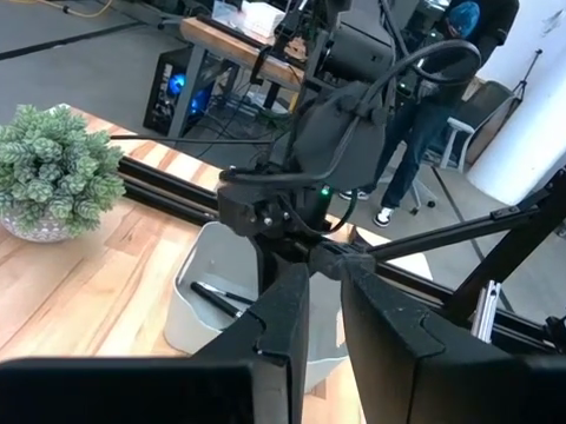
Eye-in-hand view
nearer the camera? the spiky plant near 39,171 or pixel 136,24 The spiky plant near 39,171
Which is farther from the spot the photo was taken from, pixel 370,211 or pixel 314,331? Pixel 370,211
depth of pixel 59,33 3.29 m
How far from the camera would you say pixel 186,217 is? 0.58 m
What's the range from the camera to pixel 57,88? 2.52 m
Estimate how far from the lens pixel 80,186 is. 0.38 m
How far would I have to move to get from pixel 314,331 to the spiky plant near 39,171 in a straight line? 0.36 m
